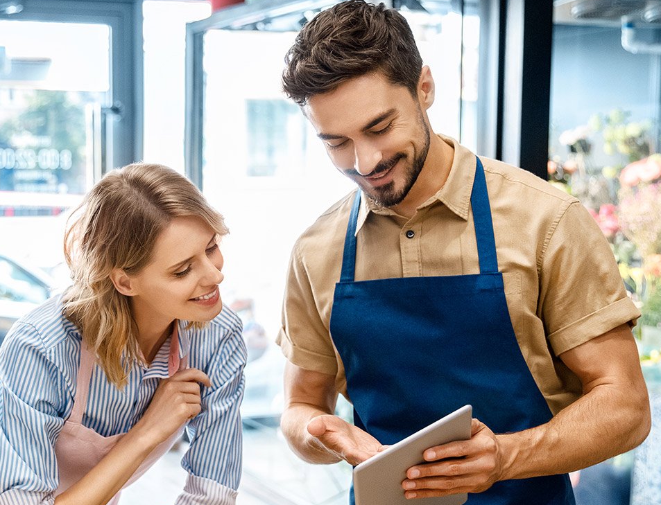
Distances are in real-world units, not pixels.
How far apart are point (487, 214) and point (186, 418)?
2.14ft

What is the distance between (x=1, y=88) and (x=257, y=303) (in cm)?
186

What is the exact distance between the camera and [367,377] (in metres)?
1.88

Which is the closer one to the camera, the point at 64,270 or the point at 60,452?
the point at 60,452

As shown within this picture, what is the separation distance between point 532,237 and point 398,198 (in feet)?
0.74

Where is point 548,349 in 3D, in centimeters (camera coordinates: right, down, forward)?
(36, 16, 179)

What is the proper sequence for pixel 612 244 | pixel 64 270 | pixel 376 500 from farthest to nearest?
pixel 64 270
pixel 612 244
pixel 376 500

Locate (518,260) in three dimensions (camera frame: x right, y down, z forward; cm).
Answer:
(31, 1, 175)

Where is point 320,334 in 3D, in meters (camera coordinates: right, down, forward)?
(-0.02, 0.15, 1.98)

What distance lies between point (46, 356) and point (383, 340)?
0.58 m

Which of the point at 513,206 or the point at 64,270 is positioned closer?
the point at 513,206

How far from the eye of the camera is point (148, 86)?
581cm

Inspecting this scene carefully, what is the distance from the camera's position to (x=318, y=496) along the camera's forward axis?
441 centimetres

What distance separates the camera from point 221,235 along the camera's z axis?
6.54ft

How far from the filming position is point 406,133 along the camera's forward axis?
173 centimetres

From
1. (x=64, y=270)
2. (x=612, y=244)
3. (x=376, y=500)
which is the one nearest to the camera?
(x=376, y=500)

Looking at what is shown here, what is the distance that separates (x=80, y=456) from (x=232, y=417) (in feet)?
0.96

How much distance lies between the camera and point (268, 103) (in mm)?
4831

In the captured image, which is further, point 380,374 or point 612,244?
point 612,244

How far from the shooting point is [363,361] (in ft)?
6.14

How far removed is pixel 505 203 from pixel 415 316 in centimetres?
24

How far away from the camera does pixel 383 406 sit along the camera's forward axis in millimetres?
1863

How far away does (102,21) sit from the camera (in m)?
5.68
